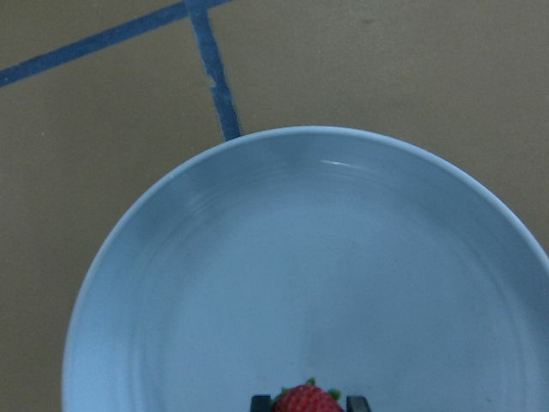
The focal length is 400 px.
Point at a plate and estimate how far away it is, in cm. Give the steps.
Position in the image: (334, 255)
Edges: (305, 126), (305, 378)
Span in pixels = 378 - 126 = 252 px
Actual span ~ 10.8 cm
Depth = focal length * actual span / span in pixels = 400 * 10.8 / 252 = 17.1 cm
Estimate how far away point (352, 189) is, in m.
0.18
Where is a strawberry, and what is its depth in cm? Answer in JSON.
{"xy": [304, 398], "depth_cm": 13.9}
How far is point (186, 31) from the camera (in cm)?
20.7
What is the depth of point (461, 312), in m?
0.17
